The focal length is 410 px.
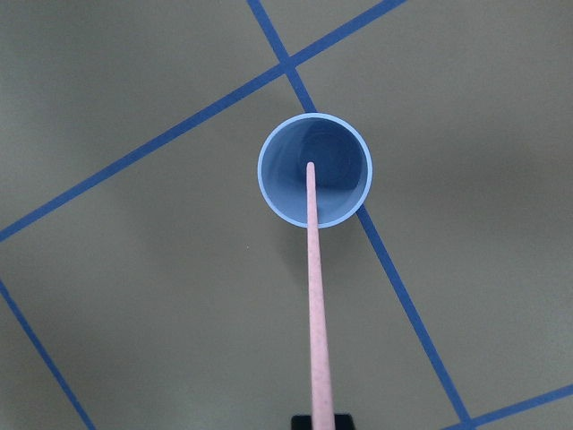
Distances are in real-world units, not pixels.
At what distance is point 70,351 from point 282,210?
34.2cm

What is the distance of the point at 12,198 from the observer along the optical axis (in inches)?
17.41

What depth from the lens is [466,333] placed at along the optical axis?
1.303ft

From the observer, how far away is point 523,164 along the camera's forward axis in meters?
0.357

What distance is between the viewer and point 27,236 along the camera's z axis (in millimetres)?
450

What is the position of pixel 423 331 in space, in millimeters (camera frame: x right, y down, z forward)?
(133, 115, 403)

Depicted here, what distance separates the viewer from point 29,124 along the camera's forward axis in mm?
420

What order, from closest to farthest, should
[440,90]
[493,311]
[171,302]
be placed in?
1. [440,90]
2. [493,311]
3. [171,302]

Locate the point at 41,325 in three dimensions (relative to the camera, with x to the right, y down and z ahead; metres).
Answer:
(-0.281, 0.128, 0.473)

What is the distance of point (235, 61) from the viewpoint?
376mm

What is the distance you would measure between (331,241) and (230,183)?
0.370 ft

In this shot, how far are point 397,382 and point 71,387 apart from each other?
1.224 feet

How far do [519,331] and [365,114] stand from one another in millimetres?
249

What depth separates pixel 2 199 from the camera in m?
0.444

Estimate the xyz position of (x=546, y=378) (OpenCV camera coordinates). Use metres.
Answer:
(0.248, 0.158, 0.394)

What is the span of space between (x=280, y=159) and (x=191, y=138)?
0.366 feet

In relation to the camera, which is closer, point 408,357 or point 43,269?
point 408,357

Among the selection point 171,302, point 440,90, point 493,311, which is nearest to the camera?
point 440,90

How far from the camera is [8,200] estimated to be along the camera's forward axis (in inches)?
17.45

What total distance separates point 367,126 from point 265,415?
323 mm

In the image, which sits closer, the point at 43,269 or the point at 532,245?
the point at 532,245

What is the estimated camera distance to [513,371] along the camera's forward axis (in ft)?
1.305
